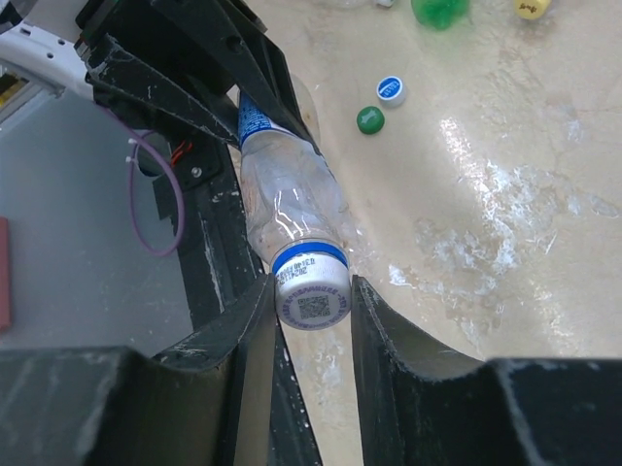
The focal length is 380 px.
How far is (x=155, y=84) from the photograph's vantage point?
0.637 feet

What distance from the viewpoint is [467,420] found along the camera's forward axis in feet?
0.12

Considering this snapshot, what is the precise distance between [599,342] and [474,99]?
251 millimetres

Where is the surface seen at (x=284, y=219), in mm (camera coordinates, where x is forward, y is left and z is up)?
(155, 14, 8)

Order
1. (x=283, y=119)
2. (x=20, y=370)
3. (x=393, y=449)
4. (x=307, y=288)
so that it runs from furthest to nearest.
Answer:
1. (x=283, y=119)
2. (x=307, y=288)
3. (x=393, y=449)
4. (x=20, y=370)

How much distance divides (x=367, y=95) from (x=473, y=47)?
0.12 metres

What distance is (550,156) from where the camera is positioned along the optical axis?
350 mm

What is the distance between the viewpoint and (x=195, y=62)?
217 millimetres

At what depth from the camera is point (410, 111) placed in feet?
1.36

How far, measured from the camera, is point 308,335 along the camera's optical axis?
40.9 centimetres

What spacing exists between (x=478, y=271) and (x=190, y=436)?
345mm

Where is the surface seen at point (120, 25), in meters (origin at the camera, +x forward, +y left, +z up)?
(0.177, 0.092, 0.100)

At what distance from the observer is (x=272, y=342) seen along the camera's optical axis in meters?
0.11

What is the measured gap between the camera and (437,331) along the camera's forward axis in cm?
35.7

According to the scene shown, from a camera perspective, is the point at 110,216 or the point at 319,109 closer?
the point at 319,109

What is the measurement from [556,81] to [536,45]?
1.80 inches

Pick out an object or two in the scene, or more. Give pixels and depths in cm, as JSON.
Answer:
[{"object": "bottle cap", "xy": [312, 296], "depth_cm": 13.5}]

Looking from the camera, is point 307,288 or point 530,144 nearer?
point 307,288
